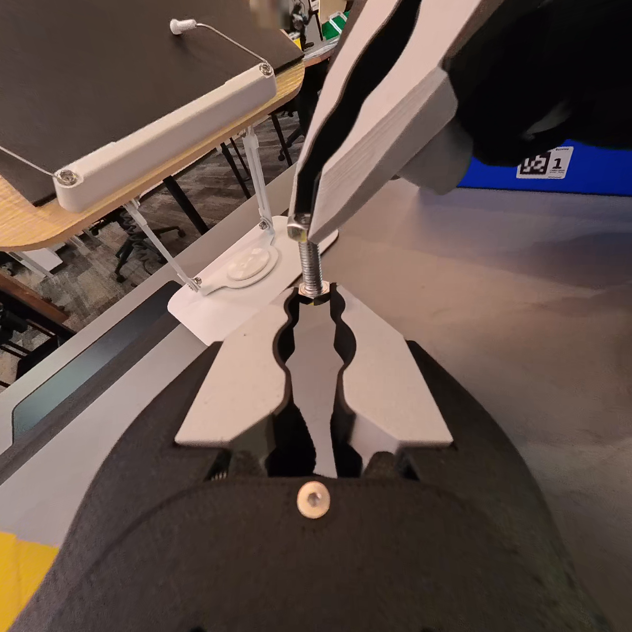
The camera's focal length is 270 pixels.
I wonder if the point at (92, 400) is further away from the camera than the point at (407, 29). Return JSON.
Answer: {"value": true}
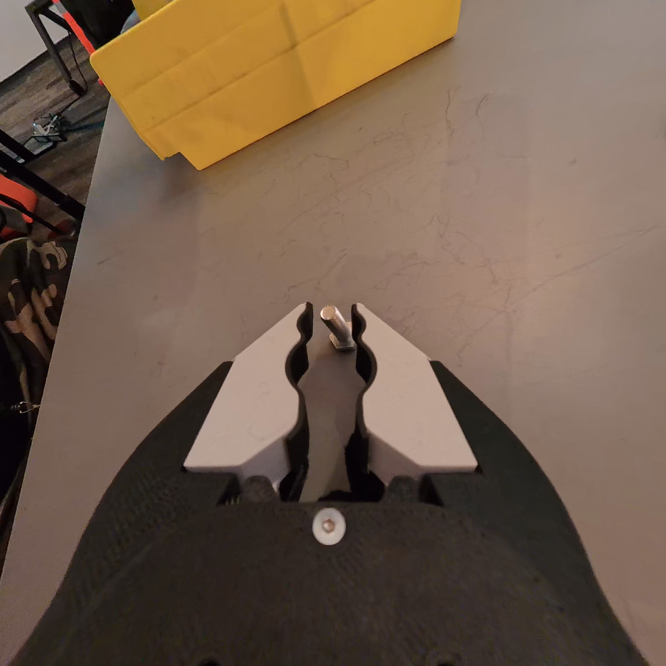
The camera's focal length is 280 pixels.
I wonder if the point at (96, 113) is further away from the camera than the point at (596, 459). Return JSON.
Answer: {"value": true}
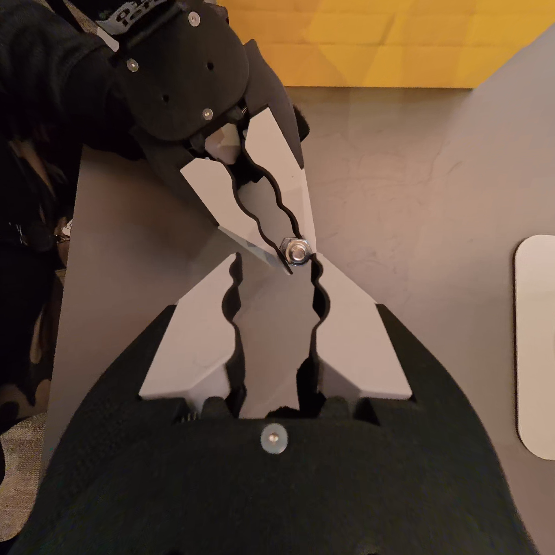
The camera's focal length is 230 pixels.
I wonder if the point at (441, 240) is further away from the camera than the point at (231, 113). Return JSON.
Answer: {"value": true}
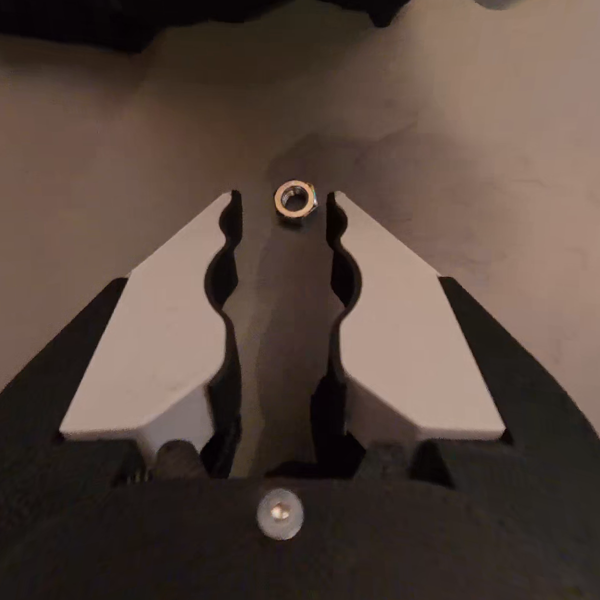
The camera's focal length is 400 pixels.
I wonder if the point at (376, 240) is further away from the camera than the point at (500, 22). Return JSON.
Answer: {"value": false}
